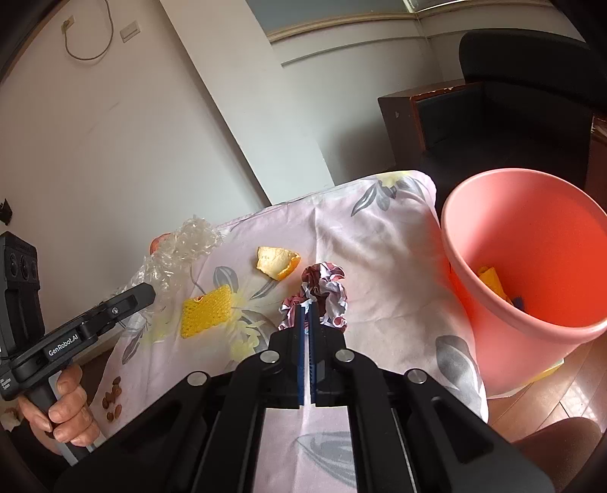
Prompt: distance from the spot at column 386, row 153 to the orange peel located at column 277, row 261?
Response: Roughly 117.4 cm.

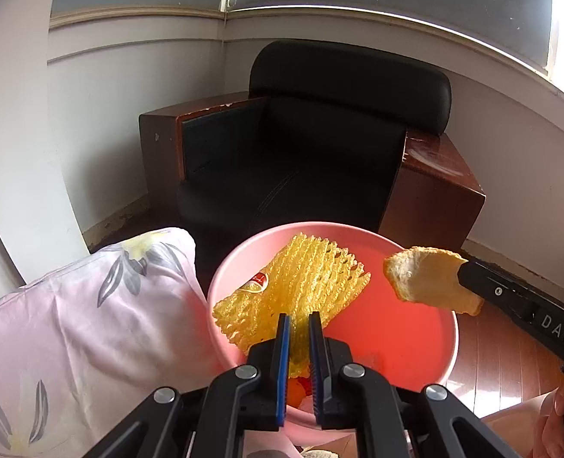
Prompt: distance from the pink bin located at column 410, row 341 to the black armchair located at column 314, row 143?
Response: Roughly 81.3 cm.

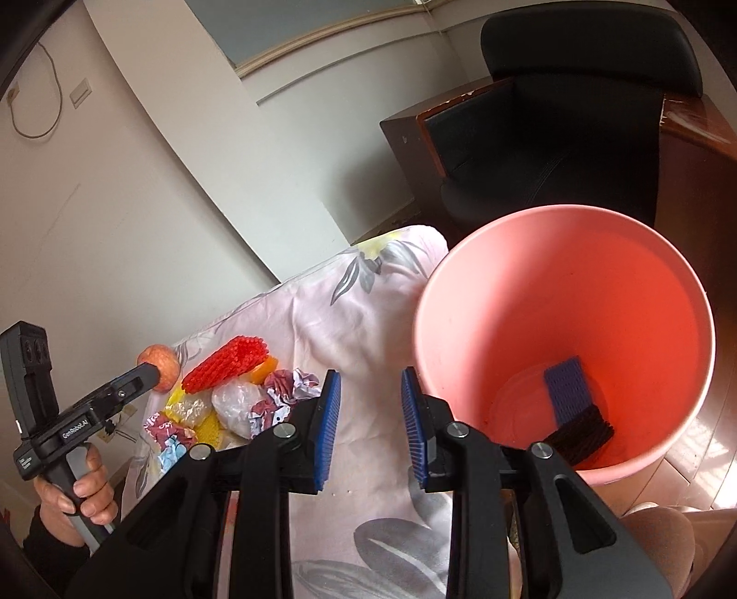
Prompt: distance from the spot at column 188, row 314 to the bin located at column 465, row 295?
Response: Roughly 106.6 cm.

